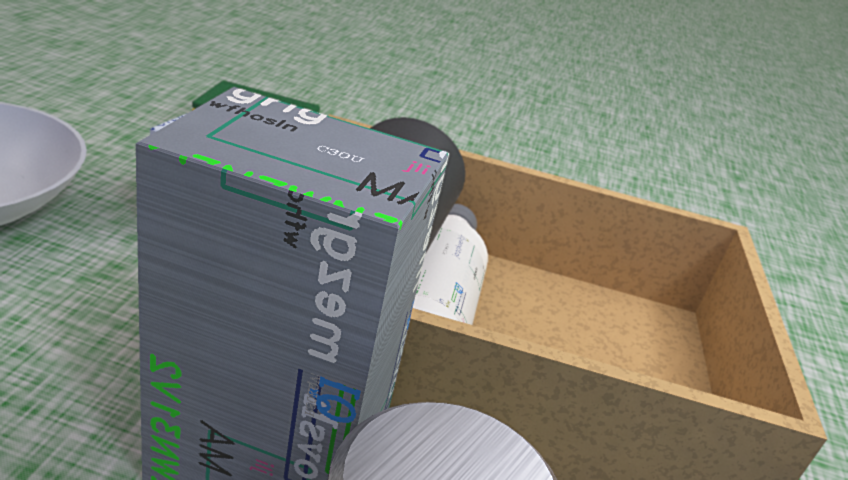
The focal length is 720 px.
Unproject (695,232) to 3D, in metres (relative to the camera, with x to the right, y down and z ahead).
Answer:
(0.185, -0.005, 0.490)

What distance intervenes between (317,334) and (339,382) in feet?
0.07

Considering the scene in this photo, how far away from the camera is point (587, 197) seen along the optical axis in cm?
49.4

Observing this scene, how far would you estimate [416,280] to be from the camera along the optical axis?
0.30 metres

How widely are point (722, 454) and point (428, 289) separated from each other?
0.16 metres

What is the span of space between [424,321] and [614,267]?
0.748 feet

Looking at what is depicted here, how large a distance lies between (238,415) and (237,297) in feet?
0.19

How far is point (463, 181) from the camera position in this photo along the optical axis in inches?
17.12

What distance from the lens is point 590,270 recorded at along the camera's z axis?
0.52 metres

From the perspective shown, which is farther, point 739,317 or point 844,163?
point 844,163

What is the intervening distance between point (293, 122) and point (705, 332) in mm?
343

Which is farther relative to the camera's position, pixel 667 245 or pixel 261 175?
pixel 667 245

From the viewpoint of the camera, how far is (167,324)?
10.57 inches

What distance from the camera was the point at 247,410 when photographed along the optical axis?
279 millimetres

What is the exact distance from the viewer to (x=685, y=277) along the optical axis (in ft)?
1.67

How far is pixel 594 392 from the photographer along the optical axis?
334 millimetres

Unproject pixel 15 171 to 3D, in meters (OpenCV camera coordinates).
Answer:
(-0.284, -0.048, 0.499)

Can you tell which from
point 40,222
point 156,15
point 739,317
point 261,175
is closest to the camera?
point 261,175

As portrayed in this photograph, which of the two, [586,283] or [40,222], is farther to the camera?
[586,283]

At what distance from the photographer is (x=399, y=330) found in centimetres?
29.5

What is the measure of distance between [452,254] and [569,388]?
0.377 ft

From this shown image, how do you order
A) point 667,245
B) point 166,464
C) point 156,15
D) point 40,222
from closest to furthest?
point 166,464 → point 40,222 → point 667,245 → point 156,15

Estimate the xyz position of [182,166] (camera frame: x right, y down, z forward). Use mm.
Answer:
(-78, -24, 232)
